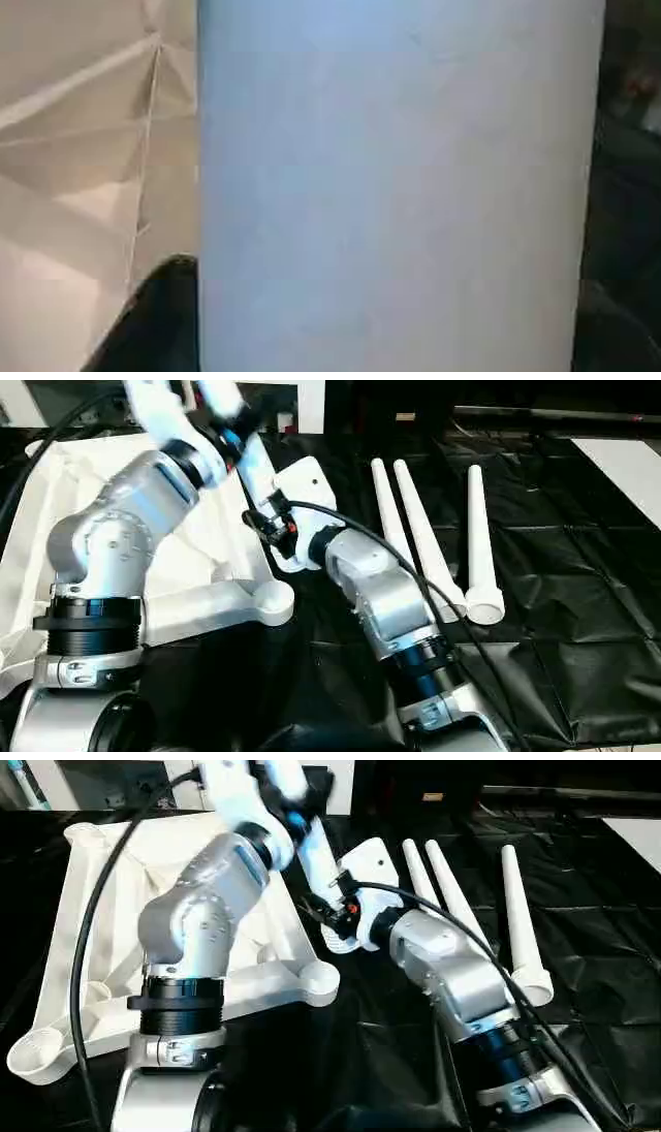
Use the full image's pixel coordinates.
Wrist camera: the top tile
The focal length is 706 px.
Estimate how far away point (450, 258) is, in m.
0.067
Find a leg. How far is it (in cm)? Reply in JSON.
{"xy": [397, 204], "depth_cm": 6.5}
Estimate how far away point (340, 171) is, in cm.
6.5
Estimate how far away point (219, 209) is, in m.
0.072
